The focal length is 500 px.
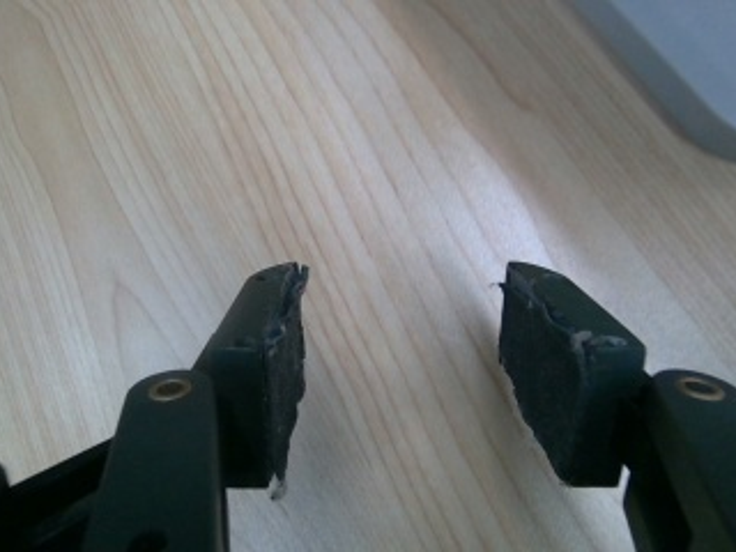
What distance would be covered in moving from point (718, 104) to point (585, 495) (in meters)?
0.10

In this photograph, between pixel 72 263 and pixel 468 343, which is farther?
pixel 72 263

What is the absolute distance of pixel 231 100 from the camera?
15.6 cm

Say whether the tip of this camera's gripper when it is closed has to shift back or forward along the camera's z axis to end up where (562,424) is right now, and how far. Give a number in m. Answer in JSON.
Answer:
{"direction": "back", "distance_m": 0.036}

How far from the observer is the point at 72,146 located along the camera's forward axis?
16.3cm

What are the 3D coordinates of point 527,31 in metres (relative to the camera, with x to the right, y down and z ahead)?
(0.046, -0.071, 0.145)

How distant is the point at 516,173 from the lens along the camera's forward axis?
13.6cm

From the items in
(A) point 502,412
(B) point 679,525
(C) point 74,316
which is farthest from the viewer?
(C) point 74,316

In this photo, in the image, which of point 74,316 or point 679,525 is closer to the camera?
point 679,525

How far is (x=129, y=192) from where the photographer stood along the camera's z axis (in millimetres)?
155

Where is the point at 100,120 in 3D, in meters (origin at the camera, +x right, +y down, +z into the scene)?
(-0.089, -0.051, 0.163)

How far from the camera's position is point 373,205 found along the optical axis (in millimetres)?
141

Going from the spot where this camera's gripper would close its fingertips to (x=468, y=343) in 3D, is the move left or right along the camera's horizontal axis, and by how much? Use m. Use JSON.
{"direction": "right", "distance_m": 0.018}

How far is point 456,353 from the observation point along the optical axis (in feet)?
0.42

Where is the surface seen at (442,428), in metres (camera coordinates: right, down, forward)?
(0.019, 0.038, 0.125)

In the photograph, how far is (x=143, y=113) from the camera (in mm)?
161

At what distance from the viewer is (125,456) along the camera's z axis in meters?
0.06

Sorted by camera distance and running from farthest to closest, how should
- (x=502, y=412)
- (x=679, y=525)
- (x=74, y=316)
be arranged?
(x=74, y=316) > (x=502, y=412) > (x=679, y=525)

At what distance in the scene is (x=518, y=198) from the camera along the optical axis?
0.13 metres

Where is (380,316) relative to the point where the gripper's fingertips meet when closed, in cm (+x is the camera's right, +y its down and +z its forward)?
(-0.4, 0.4, 2.1)

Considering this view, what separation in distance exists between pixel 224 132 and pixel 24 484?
0.12 meters

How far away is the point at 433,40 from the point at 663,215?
8.1 centimetres

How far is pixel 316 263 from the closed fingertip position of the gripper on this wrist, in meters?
0.04

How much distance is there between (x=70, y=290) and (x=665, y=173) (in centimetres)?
17.3

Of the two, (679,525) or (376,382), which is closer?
(679,525)

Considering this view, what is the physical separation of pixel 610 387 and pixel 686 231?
0.08m

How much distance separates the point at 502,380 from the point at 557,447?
4.7cm
